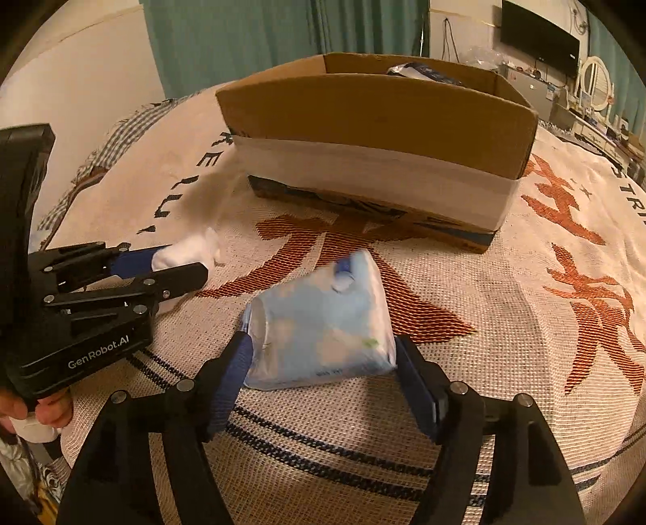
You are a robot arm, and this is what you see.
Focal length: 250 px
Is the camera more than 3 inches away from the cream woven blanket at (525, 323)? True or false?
True.

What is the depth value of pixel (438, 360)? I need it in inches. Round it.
4 inches.

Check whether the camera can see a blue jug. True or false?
False.

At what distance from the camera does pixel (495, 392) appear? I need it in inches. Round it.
3 inches.

